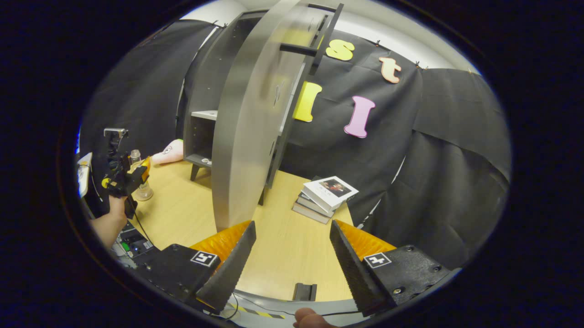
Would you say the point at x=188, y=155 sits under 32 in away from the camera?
Yes.
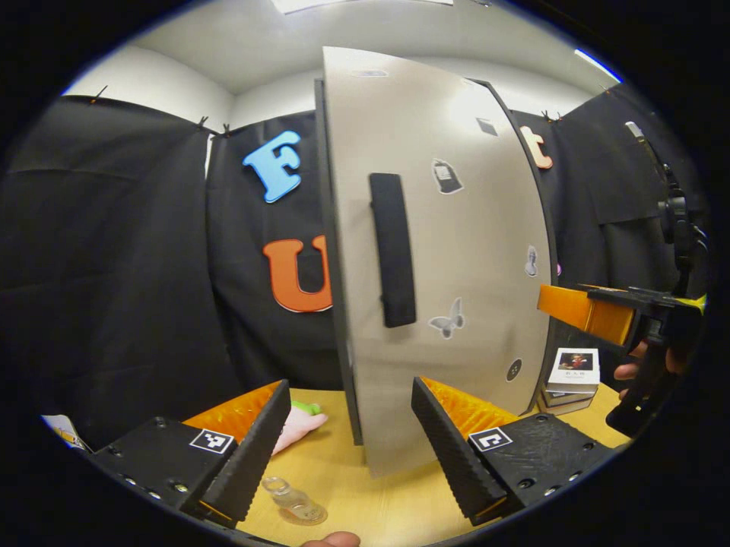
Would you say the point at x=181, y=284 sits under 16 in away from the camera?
No.
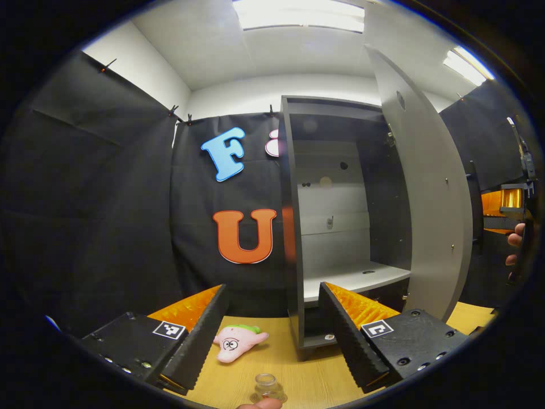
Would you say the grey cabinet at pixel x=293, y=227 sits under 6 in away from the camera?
No.
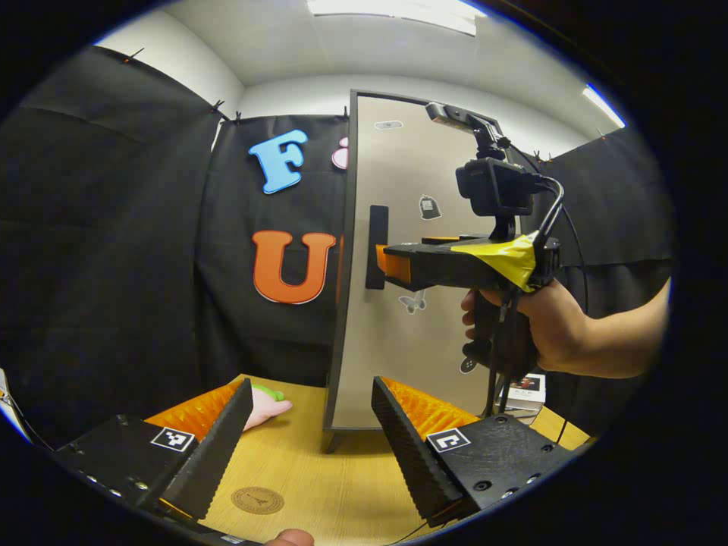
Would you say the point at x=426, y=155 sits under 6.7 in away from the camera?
No.
